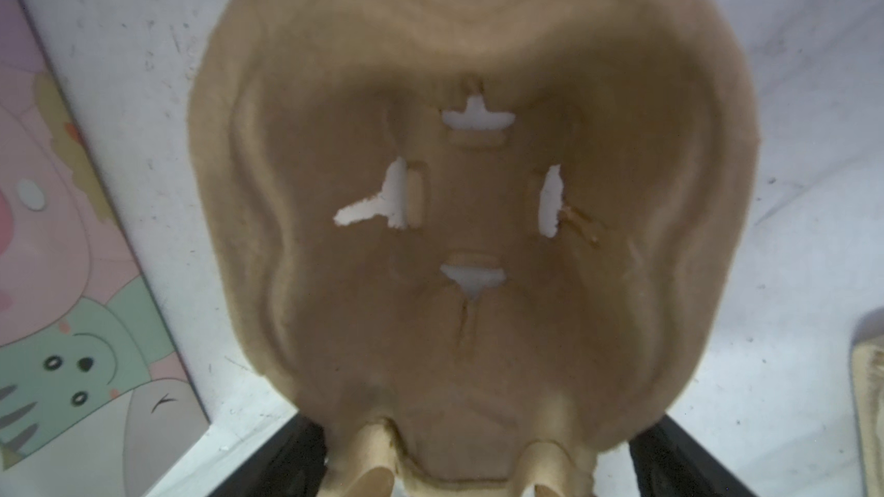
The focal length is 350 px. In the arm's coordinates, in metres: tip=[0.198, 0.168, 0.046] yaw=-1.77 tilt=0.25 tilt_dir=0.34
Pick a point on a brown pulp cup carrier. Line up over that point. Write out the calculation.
Brown pulp cup carrier: pixel (468, 192)
Going straight down, the gripper lands at: (483, 347)
Offset right in the image ~ -0.005 m
Offset up in the image ~ 0.054 m
Image right, in the arm's axes = (cos(yaw), sin(yaw)) = (cos(-1.77), sin(-1.77)) = (-0.198, -0.980)
Image up, in the arm's axes = (-sin(yaw), cos(yaw)) = (0.980, -0.198)
Move = offset right * image right + offset up * image up = -0.005 * (-0.198, -0.980) + 0.054 * (0.980, -0.198) = (0.054, -0.006) m
Goal = tip + move = (0.198, 0.168) + (0.054, -0.006) = (0.252, 0.162) m
Distance to move = sqrt(0.054**2 + (-0.006)**2) = 0.054 m
Lined up to begin with (within 0.02 m)? 0.054 >= 0.02, so no
